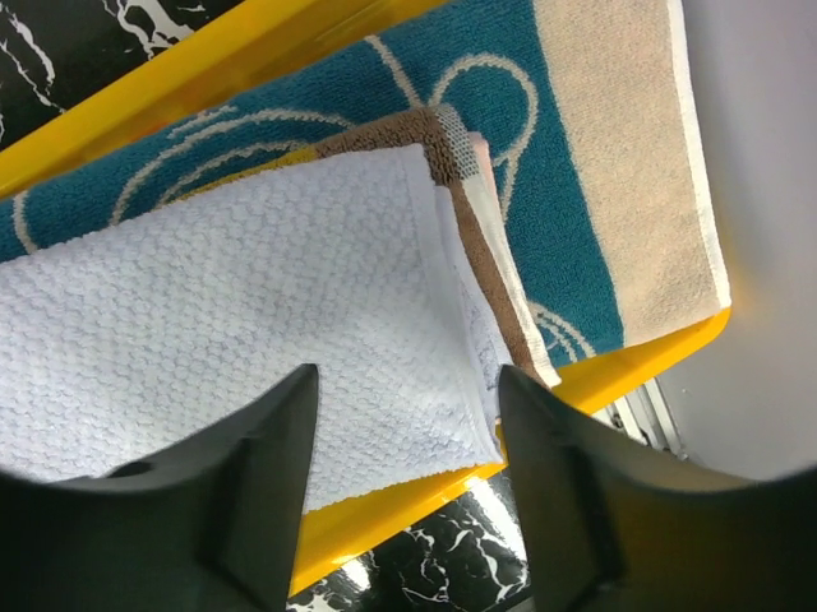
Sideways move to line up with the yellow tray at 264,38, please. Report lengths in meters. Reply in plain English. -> The sideways correction needed to align the end effector with the yellow tray at 264,38 is 0.053 meters to the left.
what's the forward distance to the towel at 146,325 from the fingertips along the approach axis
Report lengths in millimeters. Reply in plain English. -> To be level with the towel at 146,325, the gripper must still advance 13 millimeters.
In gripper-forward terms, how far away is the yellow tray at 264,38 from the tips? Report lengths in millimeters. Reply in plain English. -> The remaining forward travel before the fingers are even with the yellow tray at 264,38 is 116 millimeters.
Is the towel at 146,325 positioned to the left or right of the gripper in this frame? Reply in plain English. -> Aligning the TCP with the towel at 146,325 requires a shift to the left.
